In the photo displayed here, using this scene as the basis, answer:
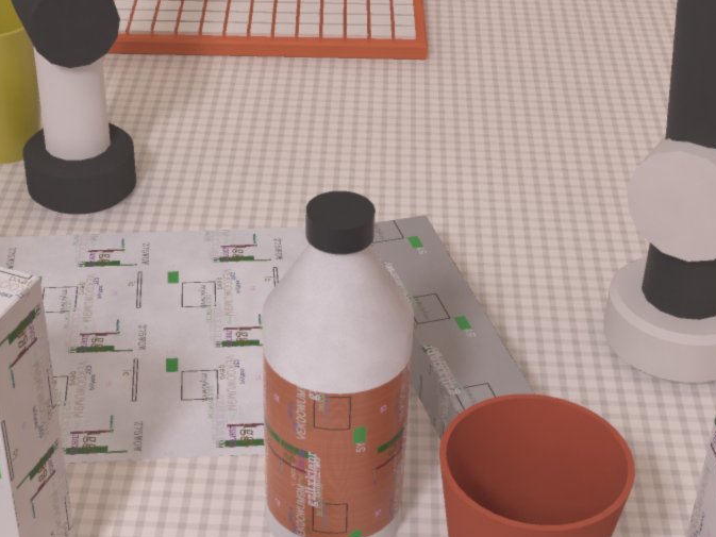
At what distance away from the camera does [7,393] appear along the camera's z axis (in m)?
0.568

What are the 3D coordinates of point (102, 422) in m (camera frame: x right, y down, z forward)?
(-0.139, 0.084, 0.760)

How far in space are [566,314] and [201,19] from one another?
17.16 inches

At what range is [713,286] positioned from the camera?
0.779 meters

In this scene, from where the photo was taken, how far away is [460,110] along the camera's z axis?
1.044m

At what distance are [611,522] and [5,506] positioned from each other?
0.259 metres

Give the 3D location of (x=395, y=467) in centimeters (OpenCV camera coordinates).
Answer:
(1.8, 9.5, 66.7)

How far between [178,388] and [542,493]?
22.3cm

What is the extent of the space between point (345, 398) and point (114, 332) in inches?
9.67

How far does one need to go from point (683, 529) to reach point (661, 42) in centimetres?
54.2

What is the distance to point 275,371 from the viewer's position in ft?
2.065

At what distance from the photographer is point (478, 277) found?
877 millimetres

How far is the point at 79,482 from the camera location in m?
0.724

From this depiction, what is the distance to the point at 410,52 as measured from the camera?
110.1 centimetres

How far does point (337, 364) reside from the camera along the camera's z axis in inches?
23.95

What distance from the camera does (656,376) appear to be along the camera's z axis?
799 mm

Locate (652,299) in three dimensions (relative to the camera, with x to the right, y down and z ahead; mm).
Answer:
(167, 18, 799)
